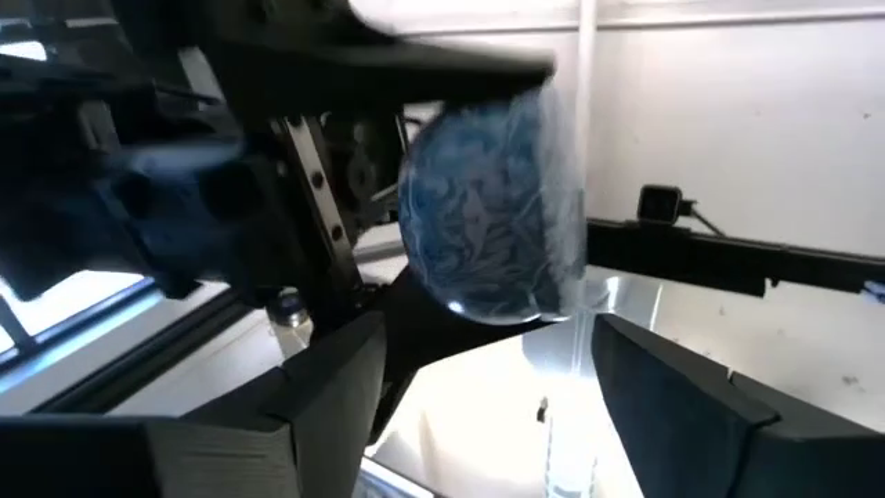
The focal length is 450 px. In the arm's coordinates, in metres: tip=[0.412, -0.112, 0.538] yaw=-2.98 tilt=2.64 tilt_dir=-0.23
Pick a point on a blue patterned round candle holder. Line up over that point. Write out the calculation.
Blue patterned round candle holder: at (483, 215)
Spot straight below the gripper: (488, 331)
Error right in the image ≈ -0.005 m
Error up in the image ≈ -0.028 m (as if seen from straight overhead; perspective puts the point's pixel above the landing spot)
Image right, in the arm's axes = (cos(yaw), sin(yaw)) = (cos(-2.98), sin(-2.98)) = (-0.987, -0.161)
Image up, in the arm's axes = (-sin(yaw), cos(yaw)) = (0.161, -0.987)
Move = error right × image right + error up × image up = -0.005 × (-0.987, -0.161) + (-0.028) × (0.161, -0.987) = (0.000, 0.028) m
Goal = tip + move = (0.412, -0.112) + (0.000, 0.028) = (0.412, -0.084) m
Distance to move = √(0.000² + 0.028²) = 0.028 m
Lined up to begin with (within 0.02 m)? 0.028 ≥ 0.02, so no
